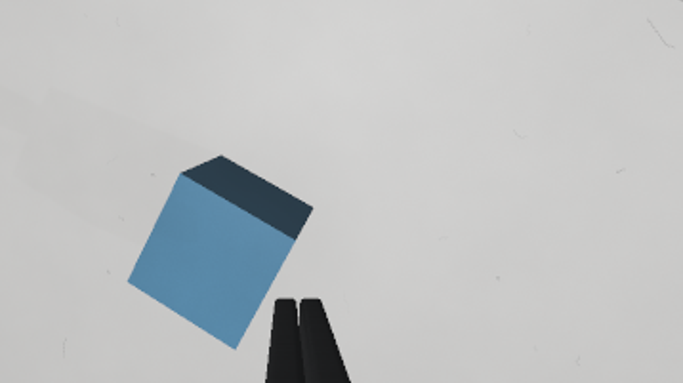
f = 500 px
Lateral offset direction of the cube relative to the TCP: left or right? From what I can see, left.
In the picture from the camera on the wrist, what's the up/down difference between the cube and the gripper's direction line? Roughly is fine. Estimate: 1cm up.
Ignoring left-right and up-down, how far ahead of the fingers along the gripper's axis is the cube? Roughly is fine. 3cm from the fingertips.
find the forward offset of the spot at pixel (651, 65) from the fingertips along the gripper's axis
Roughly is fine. That'd be 5cm.
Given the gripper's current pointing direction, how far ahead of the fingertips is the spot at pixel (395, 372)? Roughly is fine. About 6cm, forward only.
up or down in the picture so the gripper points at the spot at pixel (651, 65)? Should be up.
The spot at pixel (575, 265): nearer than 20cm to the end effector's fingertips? yep
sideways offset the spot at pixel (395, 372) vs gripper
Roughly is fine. Close to 4cm right.
